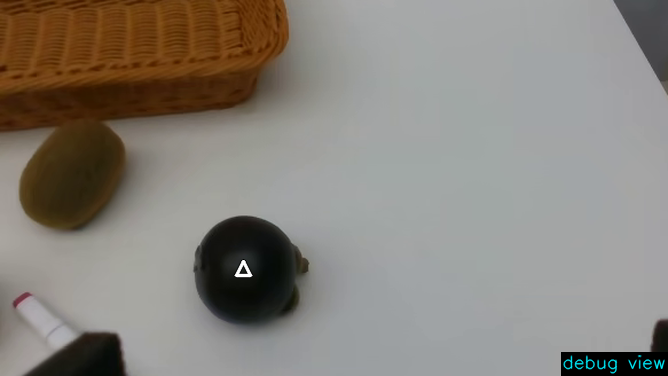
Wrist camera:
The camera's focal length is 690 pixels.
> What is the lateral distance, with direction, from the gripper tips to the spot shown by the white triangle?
Relative to the jaws, the side-to-side position of the spot shown by the white triangle is 7.2 cm to the left.
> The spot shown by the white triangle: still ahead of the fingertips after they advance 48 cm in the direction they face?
no
